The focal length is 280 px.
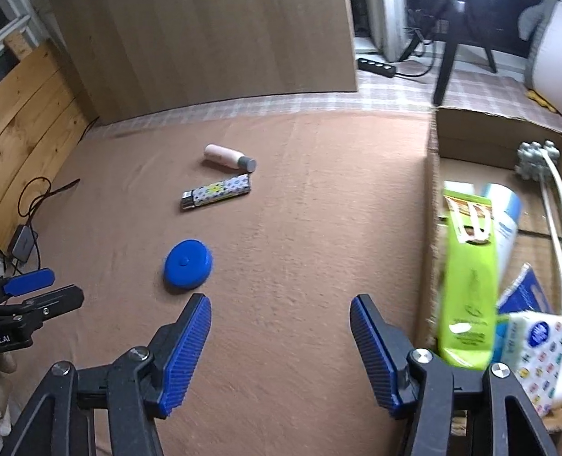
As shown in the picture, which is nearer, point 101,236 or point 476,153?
point 476,153

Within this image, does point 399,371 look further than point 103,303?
No

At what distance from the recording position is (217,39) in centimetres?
34.6

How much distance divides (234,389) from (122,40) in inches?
21.80

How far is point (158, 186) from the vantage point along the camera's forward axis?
0.355 m

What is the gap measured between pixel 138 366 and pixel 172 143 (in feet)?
1.290

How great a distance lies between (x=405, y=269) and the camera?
220 mm

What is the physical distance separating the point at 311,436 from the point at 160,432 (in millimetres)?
138

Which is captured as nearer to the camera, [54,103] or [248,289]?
[248,289]

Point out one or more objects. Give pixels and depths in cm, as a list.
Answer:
- open cardboard box (434, 202): 18.3 cm

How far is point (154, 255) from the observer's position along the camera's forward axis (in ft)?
0.972

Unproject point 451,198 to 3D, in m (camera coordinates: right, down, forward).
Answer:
(0.133, -0.022, 0.191)

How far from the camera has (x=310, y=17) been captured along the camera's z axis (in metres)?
0.292

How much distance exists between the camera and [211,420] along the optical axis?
0.192m

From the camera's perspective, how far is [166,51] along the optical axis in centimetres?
37.4

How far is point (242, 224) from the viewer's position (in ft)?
0.939

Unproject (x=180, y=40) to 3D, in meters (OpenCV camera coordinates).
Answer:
(-0.158, -0.297, 0.355)

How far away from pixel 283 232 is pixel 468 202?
16.9 centimetres
